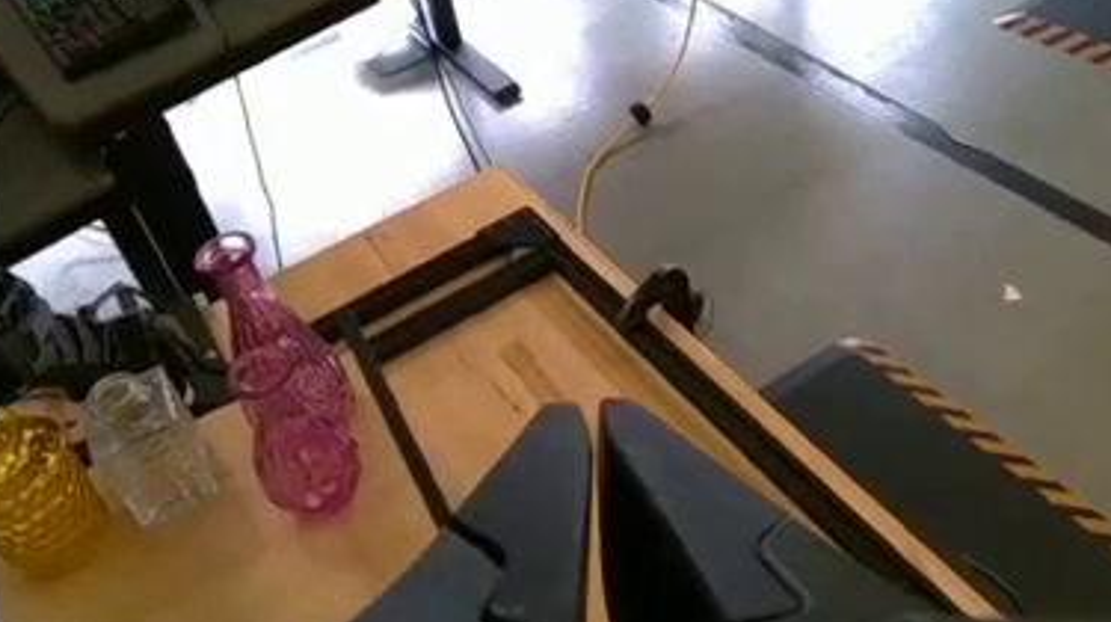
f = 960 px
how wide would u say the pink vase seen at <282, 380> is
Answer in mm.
~48 millimetres
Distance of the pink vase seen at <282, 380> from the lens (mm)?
~502 millimetres
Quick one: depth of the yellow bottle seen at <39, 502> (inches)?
~21.3 inches
